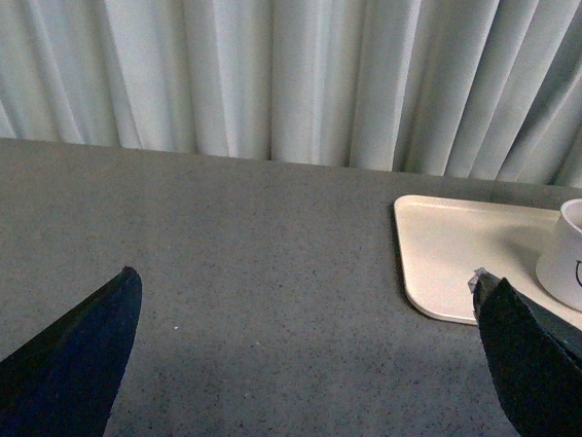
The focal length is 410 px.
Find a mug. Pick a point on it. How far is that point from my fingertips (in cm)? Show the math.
Where the fingertips would meet: pixel (302, 283), depth ~ 10.2 cm
Mug: pixel (568, 260), depth ~ 39.9 cm
Ahead = object depth - fingertip depth = 39.9 - 10.2 = 29.7 cm
Right of the fingertips ~ 28.7 cm
Down from the fingertips ~ 4.1 cm
Total distance = sqrt(ahead**2 + right**2 + down**2) = sqrt(29.7**2 + 28.7**2 + 4.1**2) = 41.5 cm
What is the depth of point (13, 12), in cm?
63.2
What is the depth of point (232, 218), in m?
0.56
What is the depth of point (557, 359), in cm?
7.3
